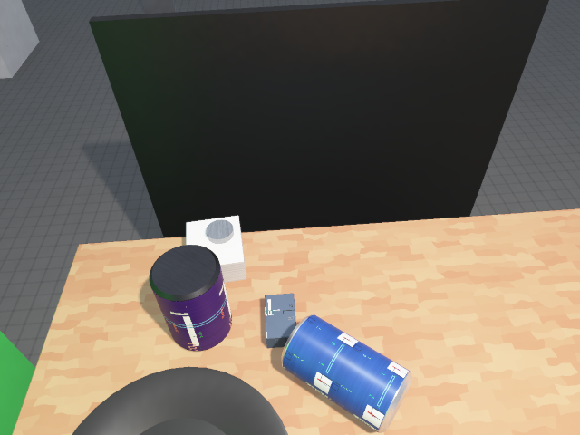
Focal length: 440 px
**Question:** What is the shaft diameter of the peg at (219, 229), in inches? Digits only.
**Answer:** 1.4

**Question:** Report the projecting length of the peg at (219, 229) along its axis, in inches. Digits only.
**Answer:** 0.3

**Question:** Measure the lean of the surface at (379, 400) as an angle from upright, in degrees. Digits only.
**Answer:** 55

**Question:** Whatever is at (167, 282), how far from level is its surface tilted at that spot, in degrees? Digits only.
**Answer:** 0

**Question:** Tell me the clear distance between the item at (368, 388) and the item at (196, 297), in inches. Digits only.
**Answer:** 3.2

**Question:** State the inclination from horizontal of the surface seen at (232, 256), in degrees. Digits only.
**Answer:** 0

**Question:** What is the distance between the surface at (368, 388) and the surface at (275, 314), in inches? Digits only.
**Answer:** 5.7

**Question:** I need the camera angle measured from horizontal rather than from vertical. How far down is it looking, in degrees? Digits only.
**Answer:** 45

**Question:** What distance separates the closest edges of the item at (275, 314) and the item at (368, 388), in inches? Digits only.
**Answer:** 0.2

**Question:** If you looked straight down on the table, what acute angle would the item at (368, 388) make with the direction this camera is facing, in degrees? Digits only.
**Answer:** 53

